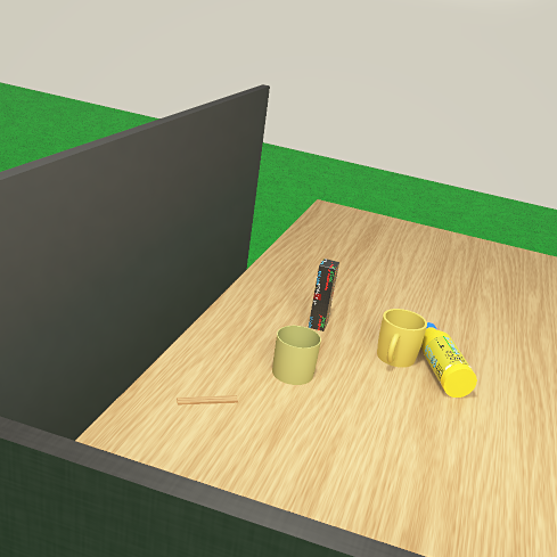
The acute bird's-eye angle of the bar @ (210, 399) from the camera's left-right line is 13°.
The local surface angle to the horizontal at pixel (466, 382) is 90°.
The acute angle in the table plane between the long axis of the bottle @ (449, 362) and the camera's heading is 10°.
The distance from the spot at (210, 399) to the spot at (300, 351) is 146 mm.
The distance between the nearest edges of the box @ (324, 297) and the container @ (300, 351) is 120 mm.
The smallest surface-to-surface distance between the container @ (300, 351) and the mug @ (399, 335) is 116 mm.
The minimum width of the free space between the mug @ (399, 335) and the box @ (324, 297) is 96 mm.
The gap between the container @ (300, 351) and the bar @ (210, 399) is 82 mm.
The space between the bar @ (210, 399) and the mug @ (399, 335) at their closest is 256 mm.
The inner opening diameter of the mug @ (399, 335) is 65 mm.
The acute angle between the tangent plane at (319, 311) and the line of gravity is 0°.
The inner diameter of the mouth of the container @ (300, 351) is 64 mm.
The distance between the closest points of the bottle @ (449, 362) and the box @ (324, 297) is 159 mm.
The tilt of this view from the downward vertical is 65°.
